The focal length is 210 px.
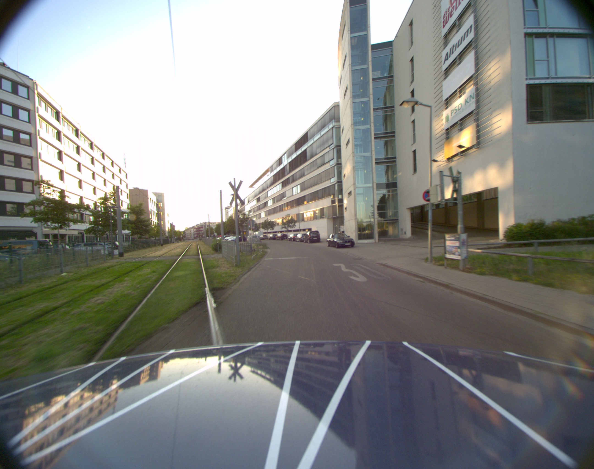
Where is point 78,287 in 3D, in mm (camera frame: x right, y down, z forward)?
(-7946, 1829, 7533)

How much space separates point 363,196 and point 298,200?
21.0 m

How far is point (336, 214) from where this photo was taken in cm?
3754

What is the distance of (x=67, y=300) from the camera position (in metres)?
5.92

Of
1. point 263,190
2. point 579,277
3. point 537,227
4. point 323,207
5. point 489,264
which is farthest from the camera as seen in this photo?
point 263,190

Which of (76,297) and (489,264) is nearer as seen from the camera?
(76,297)

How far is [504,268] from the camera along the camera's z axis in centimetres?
729

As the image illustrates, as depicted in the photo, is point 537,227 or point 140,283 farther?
point 537,227

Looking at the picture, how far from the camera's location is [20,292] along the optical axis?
24.4 ft

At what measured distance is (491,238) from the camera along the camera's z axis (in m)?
16.6

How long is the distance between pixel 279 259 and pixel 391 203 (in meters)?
20.6

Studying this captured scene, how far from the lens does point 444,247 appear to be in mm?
7452

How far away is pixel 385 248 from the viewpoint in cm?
1770

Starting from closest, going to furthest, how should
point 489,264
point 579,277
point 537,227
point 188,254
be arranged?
1. point 579,277
2. point 489,264
3. point 537,227
4. point 188,254

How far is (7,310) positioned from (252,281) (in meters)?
6.05

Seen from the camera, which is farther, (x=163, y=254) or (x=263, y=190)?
(x=263, y=190)

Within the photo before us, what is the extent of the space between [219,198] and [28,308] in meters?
18.4

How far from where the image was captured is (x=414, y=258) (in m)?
11.4

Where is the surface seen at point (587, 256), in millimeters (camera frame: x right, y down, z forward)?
(9940, 681, 7174)

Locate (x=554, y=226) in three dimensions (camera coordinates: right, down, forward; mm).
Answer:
(12973, -522, 10535)

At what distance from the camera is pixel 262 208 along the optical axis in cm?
7887

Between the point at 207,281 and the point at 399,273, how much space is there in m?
7.28

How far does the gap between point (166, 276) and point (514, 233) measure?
17369 mm
